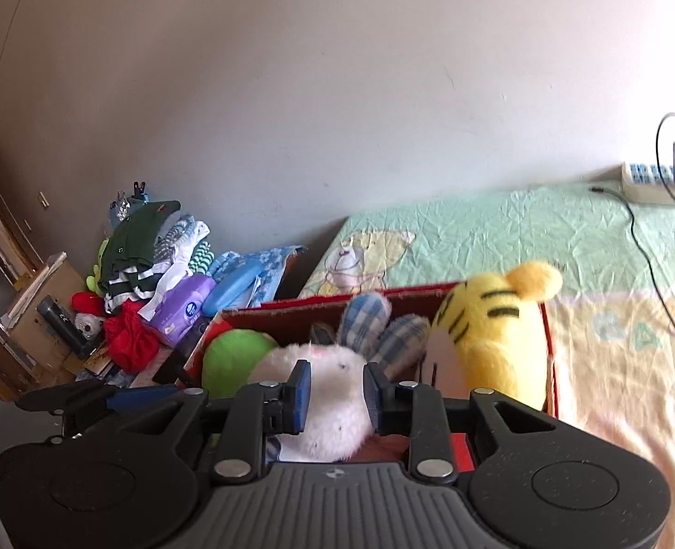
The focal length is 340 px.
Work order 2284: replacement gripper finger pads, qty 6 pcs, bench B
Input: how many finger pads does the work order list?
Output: It lists 6 pcs.
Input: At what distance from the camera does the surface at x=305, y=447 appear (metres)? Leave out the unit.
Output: 0.148
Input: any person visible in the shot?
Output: No, nobody in view.
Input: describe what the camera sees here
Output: A black two-jaw gripper faces a red-edged box of plush toys, with a pile of clothes on the left, a surface covered in patterned sheets on the right and a plain wall behind.
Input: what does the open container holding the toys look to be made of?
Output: It looks like cardboard.
